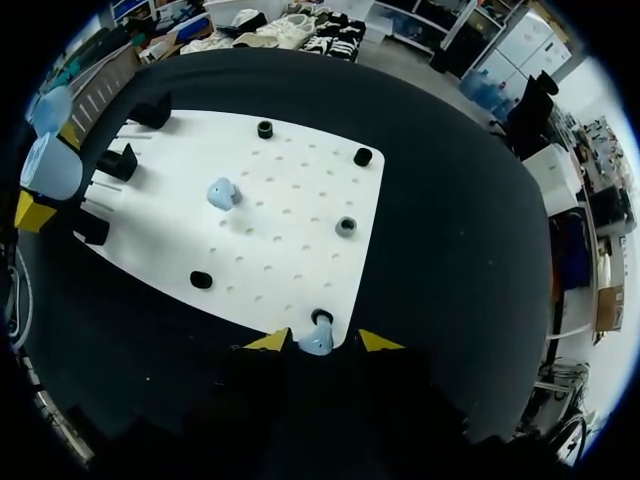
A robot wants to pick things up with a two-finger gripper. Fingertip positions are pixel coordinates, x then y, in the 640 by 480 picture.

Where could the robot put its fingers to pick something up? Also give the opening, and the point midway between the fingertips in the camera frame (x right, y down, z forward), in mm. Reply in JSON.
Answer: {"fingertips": [[292, 309], [340, 344]], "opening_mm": 37, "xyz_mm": [-4, 46, 121]}

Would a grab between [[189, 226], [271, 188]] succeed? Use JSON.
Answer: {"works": true}

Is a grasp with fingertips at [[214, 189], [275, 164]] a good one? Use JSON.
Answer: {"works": false, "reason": "slips"}

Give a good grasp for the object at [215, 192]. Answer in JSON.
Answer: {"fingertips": [[209, 209], [248, 201]]}

